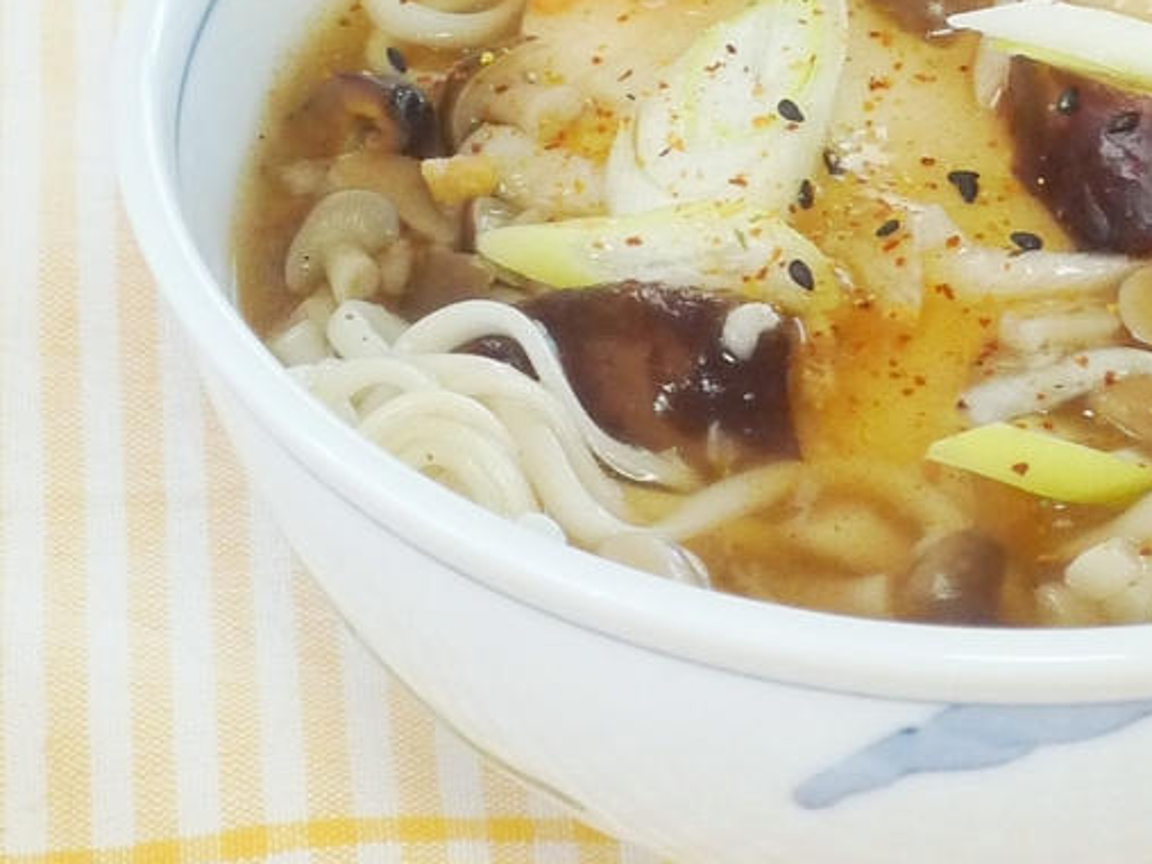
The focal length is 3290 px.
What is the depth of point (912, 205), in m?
0.371
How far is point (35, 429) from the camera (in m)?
0.401
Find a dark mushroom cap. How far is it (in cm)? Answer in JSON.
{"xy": [368, 116], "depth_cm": 38.2}
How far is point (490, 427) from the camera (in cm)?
34.7
